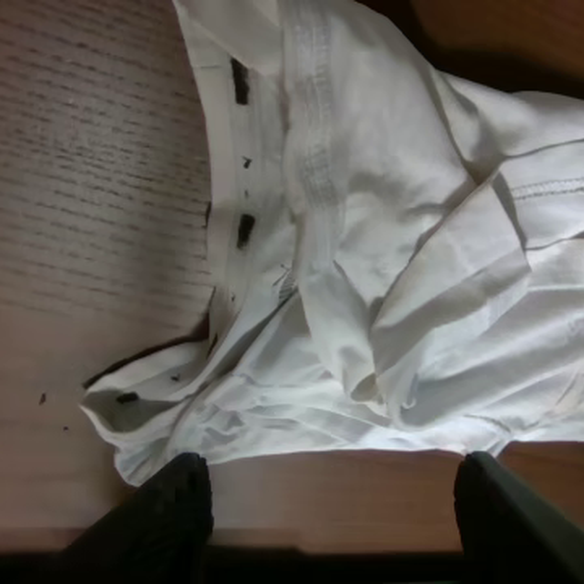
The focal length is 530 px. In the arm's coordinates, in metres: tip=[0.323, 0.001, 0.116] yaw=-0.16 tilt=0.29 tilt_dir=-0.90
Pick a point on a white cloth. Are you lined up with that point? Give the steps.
White cloth: at (531, 268)
Spot straight below the gripper: (261, 183)
Offset right in the image: about 0.111 m
Offset up in the image: about -0.043 m
Image right, in the arm's axes = (cos(yaw), sin(yaw)) = (cos(-0.16), sin(-0.16)) = (0.987, -0.159)
Image up, in the arm's axes = (-sin(yaw), cos(yaw)) = (0.159, 0.987)
Move = offset right * image right + offset up * image up = 0.111 * (0.987, -0.159) + (-0.043) * (0.159, 0.987) = (0.103, -0.060) m
New position = tip + move = (0.323, 0.001) + (0.103, -0.060) = (0.426, -0.059) m
Distance to move = sqrt(0.103^2 + (-0.060)^2) = 0.119 m
Lined up (within 0.02 m)? 0.119 >= 0.02, so no
